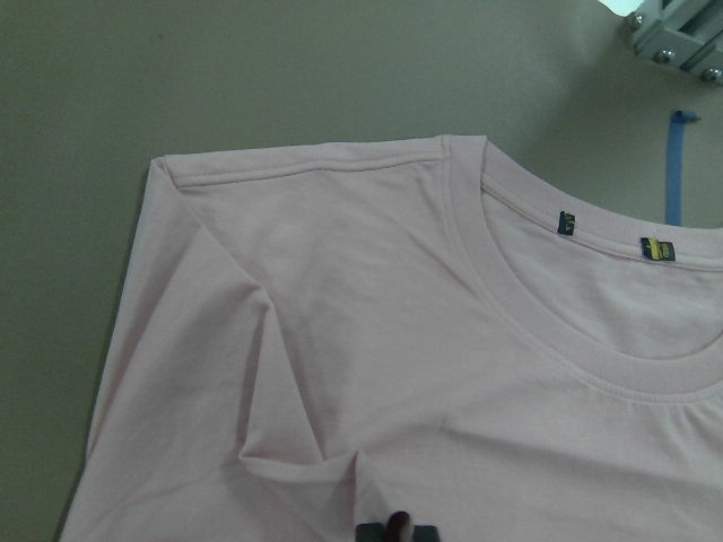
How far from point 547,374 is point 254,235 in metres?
0.145

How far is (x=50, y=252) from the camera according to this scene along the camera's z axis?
0.683ft

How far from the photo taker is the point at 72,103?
0.229 m

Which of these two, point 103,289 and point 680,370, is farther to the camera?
point 680,370

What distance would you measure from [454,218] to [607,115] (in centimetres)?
11.9

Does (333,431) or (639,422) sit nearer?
(333,431)

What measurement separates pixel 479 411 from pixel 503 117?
0.153 metres

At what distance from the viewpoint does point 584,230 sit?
10.52 inches

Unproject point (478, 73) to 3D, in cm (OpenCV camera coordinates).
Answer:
(6.3, -10.8, 28.4)

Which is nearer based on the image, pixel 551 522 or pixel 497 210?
pixel 551 522

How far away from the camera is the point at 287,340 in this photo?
0.218 metres

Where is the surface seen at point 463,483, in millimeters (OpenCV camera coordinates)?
(42, 86, 215)

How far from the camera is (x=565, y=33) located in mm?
307

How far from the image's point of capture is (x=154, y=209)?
22.2cm

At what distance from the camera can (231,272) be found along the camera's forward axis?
221mm

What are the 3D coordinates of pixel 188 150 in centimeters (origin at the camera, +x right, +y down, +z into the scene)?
(-7.7, -5.5, 23.4)

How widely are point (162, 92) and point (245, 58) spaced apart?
44mm

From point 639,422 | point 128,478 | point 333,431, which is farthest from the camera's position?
point 639,422

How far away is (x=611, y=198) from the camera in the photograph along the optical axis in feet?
0.911

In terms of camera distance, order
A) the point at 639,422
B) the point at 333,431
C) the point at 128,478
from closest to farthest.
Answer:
1. the point at 128,478
2. the point at 333,431
3. the point at 639,422

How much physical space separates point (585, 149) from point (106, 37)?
24.6cm

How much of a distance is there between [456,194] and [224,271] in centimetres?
11.7

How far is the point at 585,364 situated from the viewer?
24.4 centimetres
